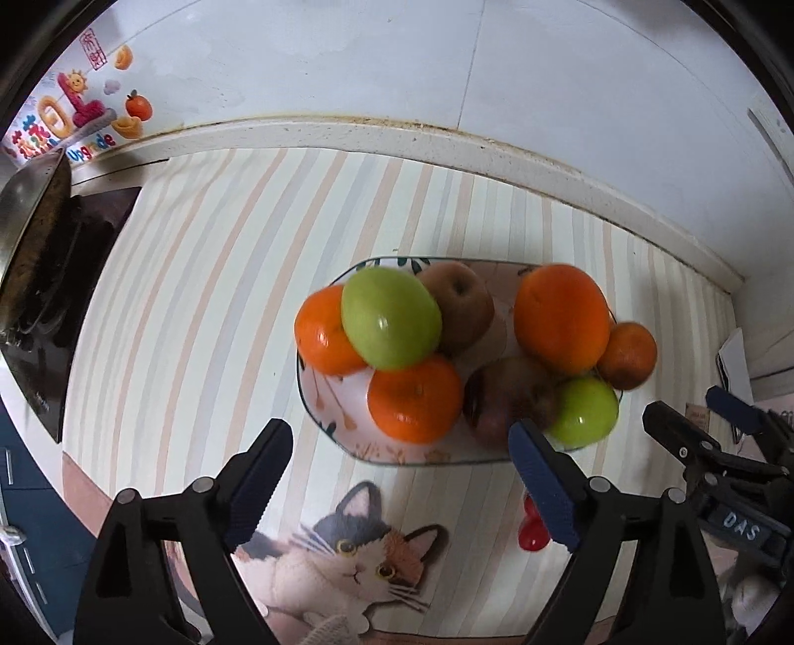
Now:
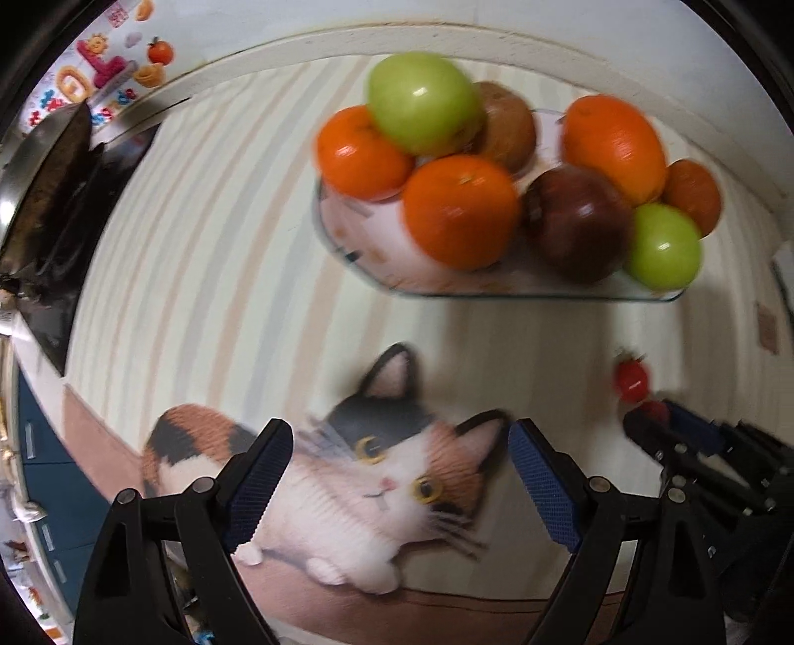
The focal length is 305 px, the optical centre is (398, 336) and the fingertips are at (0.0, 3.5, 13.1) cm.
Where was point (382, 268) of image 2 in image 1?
[351, 438]
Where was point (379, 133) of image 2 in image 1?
[350, 343]
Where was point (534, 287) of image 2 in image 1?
[467, 454]
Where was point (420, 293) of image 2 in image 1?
[378, 462]
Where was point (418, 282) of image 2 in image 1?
[378, 450]
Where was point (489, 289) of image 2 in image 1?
[431, 458]
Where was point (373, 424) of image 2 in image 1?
[348, 531]
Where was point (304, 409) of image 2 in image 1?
[297, 520]
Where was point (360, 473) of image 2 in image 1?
[339, 561]
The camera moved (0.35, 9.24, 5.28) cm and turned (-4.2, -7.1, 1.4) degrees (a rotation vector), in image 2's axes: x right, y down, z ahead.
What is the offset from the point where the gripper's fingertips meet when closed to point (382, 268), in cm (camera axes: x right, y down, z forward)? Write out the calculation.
In image 1: (351, 438)
Lens distortion: small
Corrected for the turn = (351, 438) rotated by (4.2, 7.1, -1.4) degrees = (392, 413)
Parallax in y = 413 - 268 = 145 px
Pixels from centre = 413 - 336 = 77 px
Depth = (focal length * move down - pixels from centre * move ahead) / parallax = (305 * 9.24 - 77 * 5.28) / 145 = (2818.2 - 406.56) / 145 = 2411.64 / 145 = 16.6 cm
Right of the camera = (x - centre x) * depth / focal length = (382 - 398) * 16.6 / 305 = -0.9 cm
Down from the camera = (y - centre y) * depth / focal length = (268 - 336) * 16.6 / 305 = -3.7 cm
From the fingertips = (right, down, depth) - fingertips = (-0.9, -3.7, 16.6) - (0.0, 3.5, 13.1) = (-0.9, -7.2, 3.5) cm
Is that point where the fingertips would close? no
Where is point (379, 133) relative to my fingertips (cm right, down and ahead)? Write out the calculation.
In image 1: (350, 343)
Lens distortion: too large to triangulate
Estimated depth ≈ 13.8 cm
Right of the camera ≈ -1.0 cm
Down from the camera ≈ -10.9 cm
From the fingertips = (right, down, depth) - fingertips = (-1.0, -10.9, 13.8) - (0.0, 3.5, 13.1) = (-1.0, -14.4, 0.7) cm
Is that point where the fingertips would close? no
